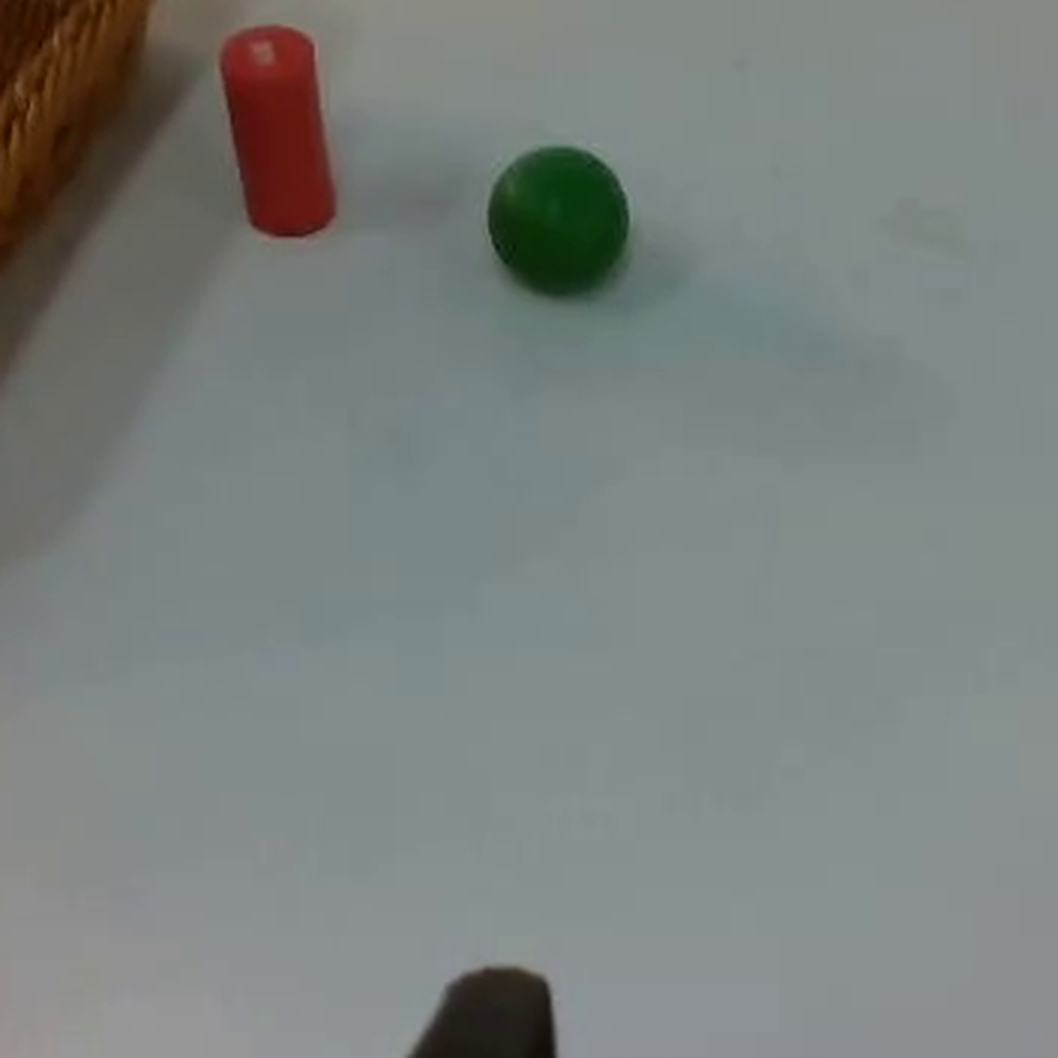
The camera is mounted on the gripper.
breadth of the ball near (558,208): 4.3 centimeters
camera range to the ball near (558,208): 56.4 centimeters
